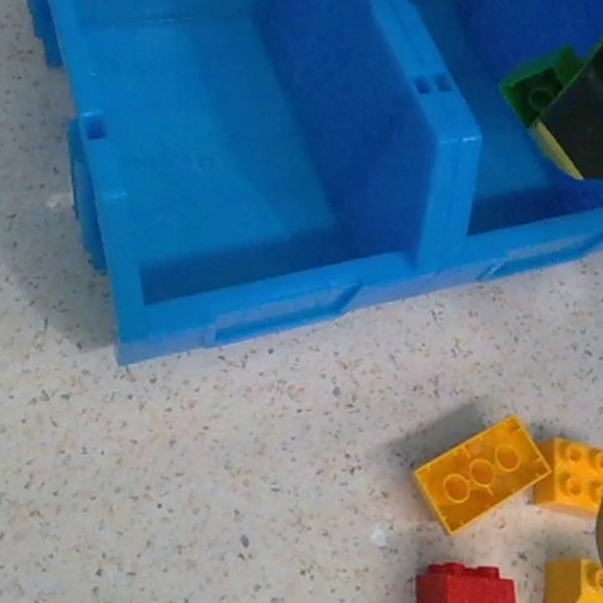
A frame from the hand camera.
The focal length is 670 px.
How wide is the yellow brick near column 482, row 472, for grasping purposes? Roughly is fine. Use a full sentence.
Width-wise, the yellow brick near column 482, row 472 comes in at 3 cm.
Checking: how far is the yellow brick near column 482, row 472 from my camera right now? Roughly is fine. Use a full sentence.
Looking through the camera, the yellow brick near column 482, row 472 is about 32 cm away.
